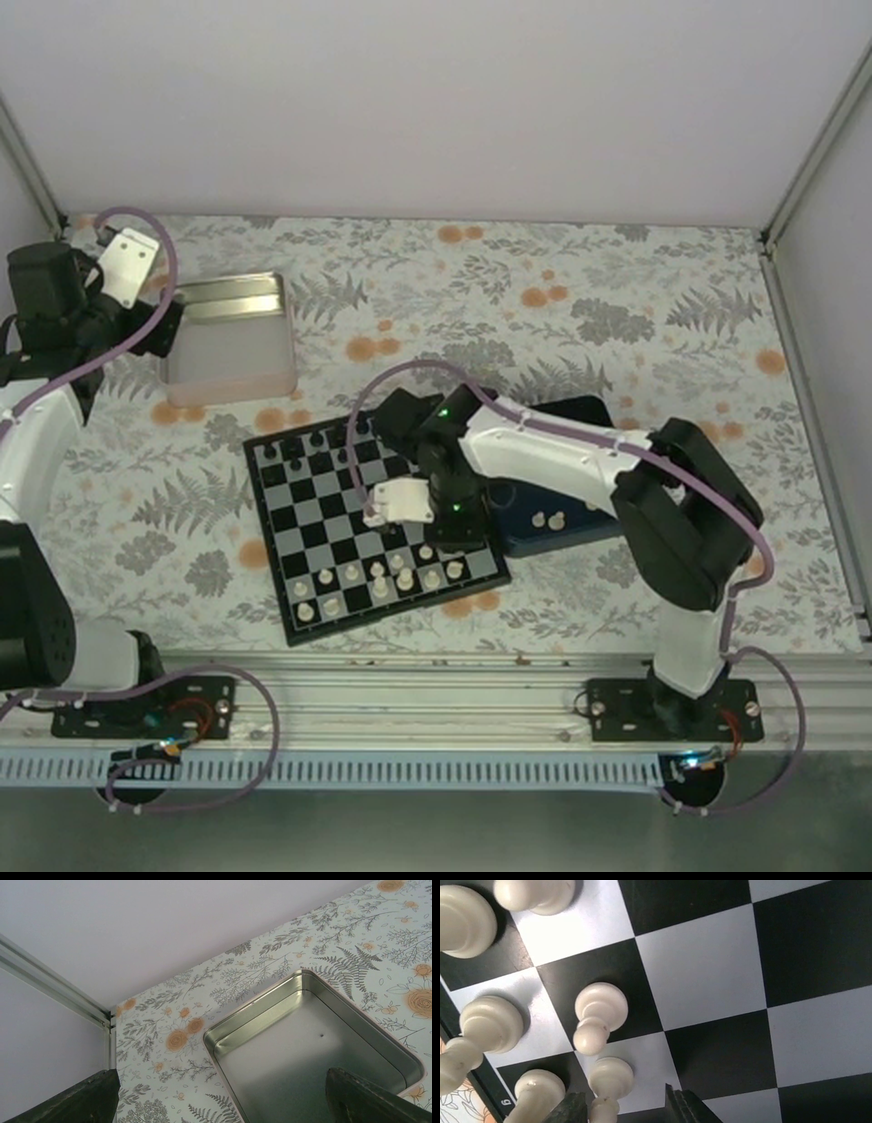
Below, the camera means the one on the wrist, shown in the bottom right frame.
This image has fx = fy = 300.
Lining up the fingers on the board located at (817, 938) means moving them two inches right and two inches up.
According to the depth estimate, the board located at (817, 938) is three inches from the camera.
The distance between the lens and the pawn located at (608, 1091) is four inches.
